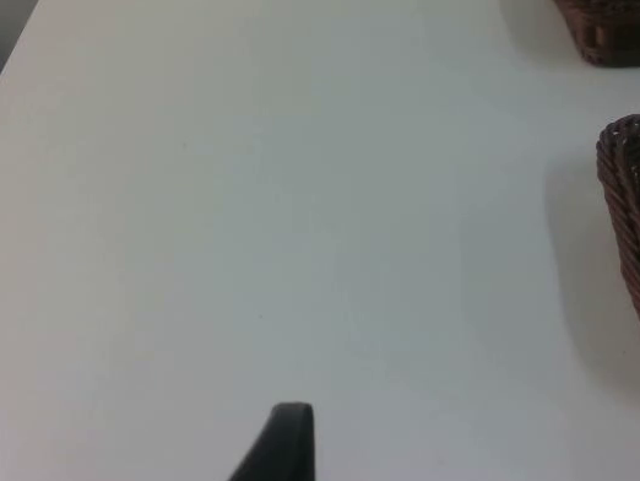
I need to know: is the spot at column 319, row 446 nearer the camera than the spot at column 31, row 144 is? Yes.
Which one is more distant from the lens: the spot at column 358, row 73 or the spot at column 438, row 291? spot at column 358, row 73
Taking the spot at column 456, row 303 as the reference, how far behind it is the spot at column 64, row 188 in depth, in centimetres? 7.8
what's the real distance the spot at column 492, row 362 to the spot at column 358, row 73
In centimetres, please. 28.9
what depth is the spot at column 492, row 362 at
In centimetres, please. 44.9
